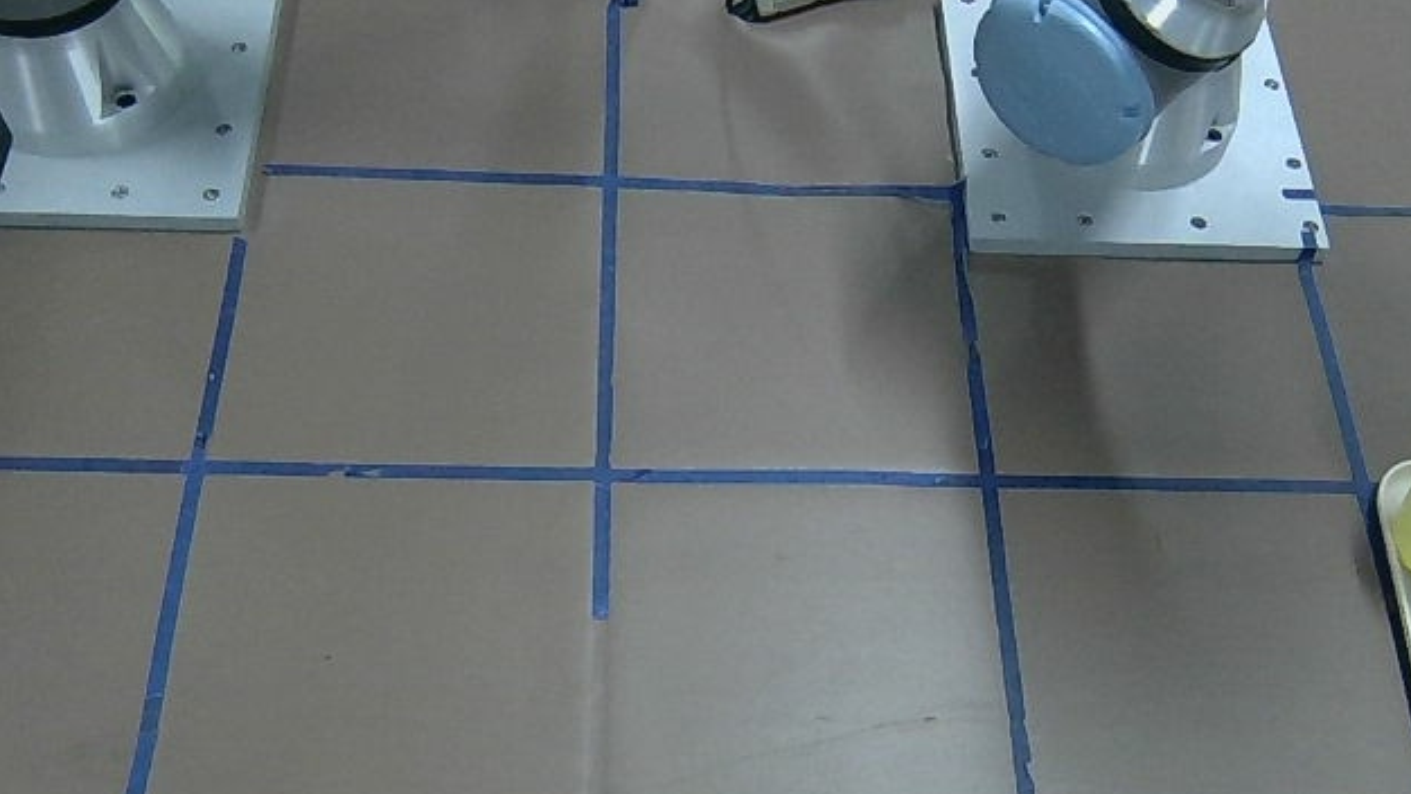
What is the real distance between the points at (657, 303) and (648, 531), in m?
0.177
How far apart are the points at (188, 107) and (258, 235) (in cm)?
12.2
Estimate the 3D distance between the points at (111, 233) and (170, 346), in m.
0.108
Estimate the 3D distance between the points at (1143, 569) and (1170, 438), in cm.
10.3
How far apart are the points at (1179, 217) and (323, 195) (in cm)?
59.0
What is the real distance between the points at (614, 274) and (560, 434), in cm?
12.8
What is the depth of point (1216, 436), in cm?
100.3
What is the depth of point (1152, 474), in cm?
98.9
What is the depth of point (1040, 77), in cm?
90.0
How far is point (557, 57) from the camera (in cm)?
114.9
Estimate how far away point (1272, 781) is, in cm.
88.7
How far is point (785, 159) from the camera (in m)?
1.106
